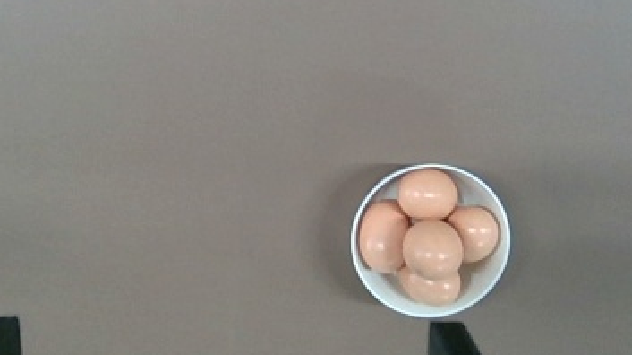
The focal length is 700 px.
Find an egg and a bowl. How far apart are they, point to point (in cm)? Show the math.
Egg: pixel (385, 223), depth ≈ 51.5 cm
Bowl: pixel (477, 192), depth ≈ 52.8 cm
Difference in the image plane ≈ 7.5 cm
Depth difference = 52.8 - 51.5 = 1.3 cm
Distance = sqrt(difference in the image plane^2 + depth difference^2) = sqrt(7.5^2 + 1.3^2) = 7.6 cm
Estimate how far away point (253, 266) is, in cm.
56.8
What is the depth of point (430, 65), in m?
0.545
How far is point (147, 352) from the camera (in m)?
0.580
